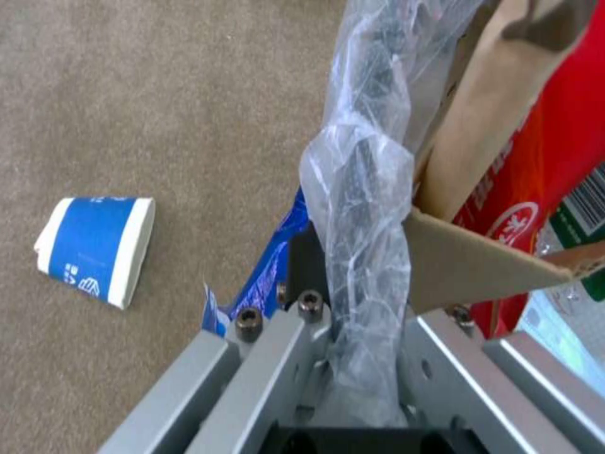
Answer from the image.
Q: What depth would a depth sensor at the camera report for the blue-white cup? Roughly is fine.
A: 37 centimeters.
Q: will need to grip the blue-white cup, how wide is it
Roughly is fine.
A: 12 centimeters.
